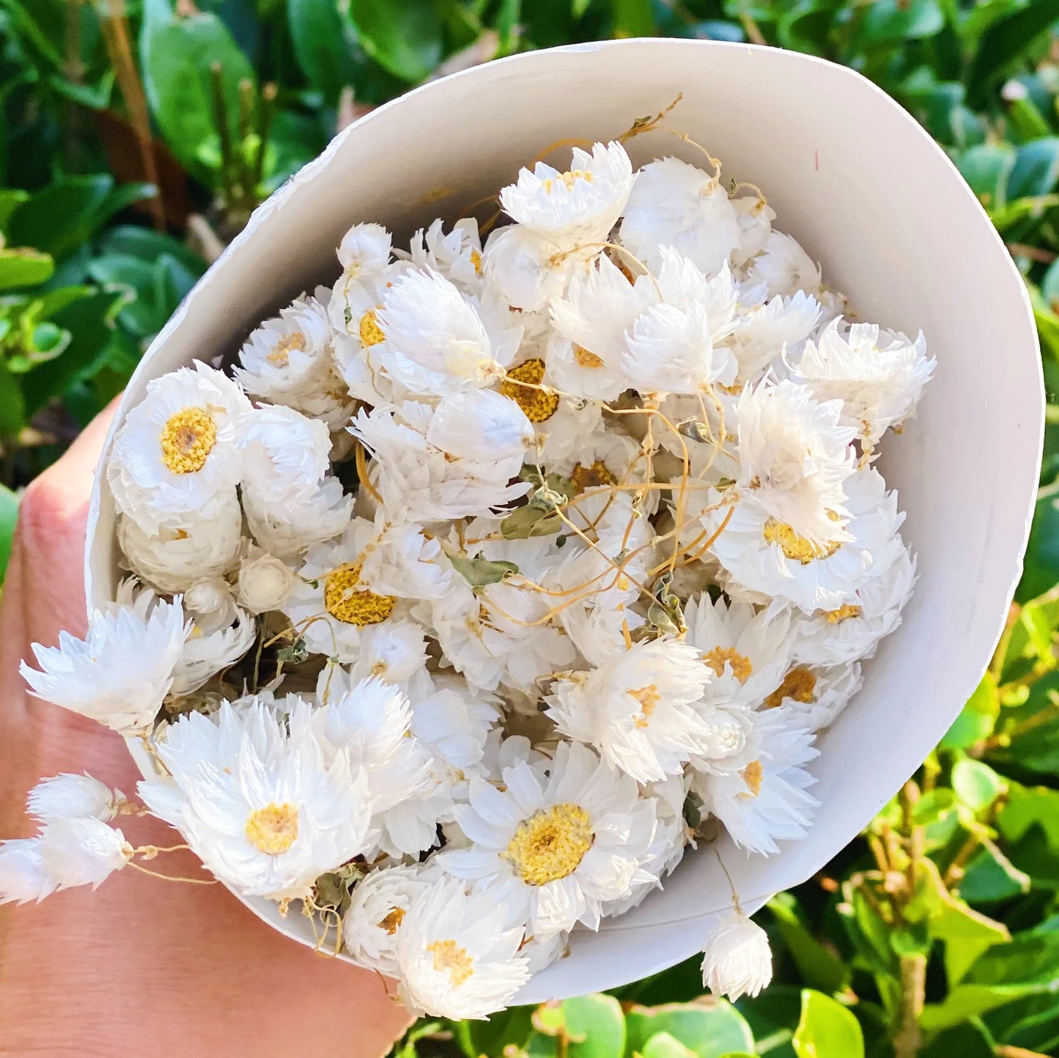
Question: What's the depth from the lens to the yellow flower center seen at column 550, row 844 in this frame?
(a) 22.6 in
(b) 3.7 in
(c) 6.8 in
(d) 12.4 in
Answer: c

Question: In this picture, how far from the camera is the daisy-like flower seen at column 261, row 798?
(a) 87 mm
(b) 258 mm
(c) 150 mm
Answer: c

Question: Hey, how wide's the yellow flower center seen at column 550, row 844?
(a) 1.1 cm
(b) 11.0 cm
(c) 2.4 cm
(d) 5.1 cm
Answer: a

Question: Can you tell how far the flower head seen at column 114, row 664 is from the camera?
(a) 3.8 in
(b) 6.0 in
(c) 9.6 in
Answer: b

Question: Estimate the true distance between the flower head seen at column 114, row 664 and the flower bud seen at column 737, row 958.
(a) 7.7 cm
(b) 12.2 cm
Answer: a

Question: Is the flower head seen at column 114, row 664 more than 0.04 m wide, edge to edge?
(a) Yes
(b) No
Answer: b

